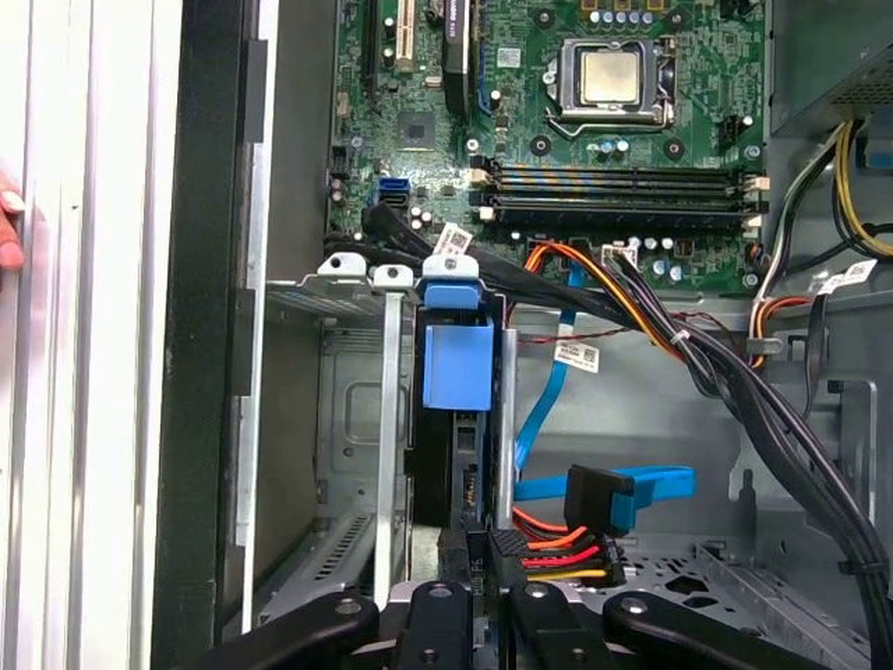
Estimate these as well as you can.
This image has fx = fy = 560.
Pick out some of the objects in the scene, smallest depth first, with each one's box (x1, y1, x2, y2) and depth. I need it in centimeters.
1. black cable connector: [564, 465, 635, 537], 17.3 cm
2. black cable connector: [600, 535, 626, 586], 17.5 cm
3. green motherboard: [328, 0, 766, 295], 31.1 cm

